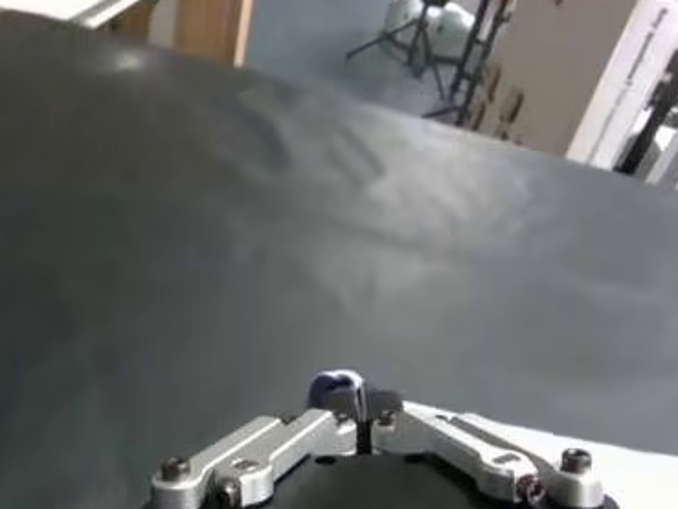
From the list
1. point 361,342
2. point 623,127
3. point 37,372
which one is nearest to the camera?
point 37,372

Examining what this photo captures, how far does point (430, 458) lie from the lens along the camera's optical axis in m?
0.176

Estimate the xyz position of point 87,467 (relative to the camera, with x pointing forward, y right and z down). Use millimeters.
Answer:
(198, -83, 71)

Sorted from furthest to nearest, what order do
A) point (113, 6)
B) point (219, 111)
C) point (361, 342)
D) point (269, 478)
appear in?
point (113, 6)
point (219, 111)
point (361, 342)
point (269, 478)

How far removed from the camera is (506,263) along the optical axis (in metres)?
0.368

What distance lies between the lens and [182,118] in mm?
413

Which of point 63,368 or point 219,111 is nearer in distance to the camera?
point 63,368

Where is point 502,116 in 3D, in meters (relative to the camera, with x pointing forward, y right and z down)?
(1.669, 0.452, -0.380)

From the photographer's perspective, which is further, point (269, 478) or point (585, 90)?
point (585, 90)

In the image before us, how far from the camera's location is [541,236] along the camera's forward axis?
0.408 metres

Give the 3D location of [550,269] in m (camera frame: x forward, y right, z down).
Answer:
(0.375, 0.131, 0.009)

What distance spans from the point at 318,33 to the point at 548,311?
11.246 feet

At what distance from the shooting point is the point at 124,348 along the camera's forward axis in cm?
24.3

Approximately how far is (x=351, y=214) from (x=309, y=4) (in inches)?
155.83

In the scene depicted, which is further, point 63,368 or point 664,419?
point 664,419

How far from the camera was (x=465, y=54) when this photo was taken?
3.026 m

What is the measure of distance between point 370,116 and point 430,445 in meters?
0.357

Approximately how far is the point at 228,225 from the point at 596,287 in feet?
0.740

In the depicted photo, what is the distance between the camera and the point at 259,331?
0.883ft

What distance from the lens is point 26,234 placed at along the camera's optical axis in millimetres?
282

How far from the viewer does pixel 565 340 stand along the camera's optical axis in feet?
1.051

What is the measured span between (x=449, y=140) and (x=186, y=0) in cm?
71.3

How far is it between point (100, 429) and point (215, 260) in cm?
11.0
